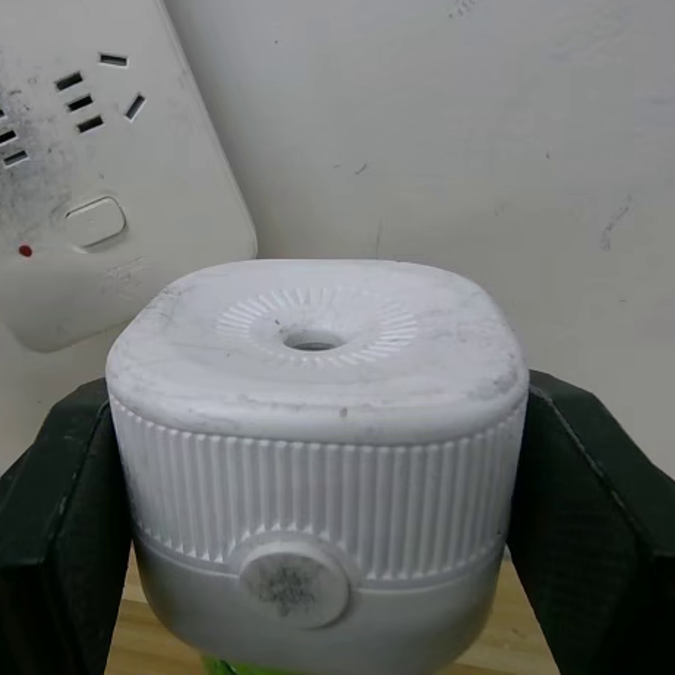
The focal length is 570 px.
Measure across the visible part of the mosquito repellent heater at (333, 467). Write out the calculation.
True size ≈ 4.9 cm
Edge pixels: (123, 467), (516, 467)
Size in the image = 516 − 123 = 393 px
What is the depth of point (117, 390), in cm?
7.1
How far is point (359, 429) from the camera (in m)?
0.060
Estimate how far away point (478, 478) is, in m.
0.065
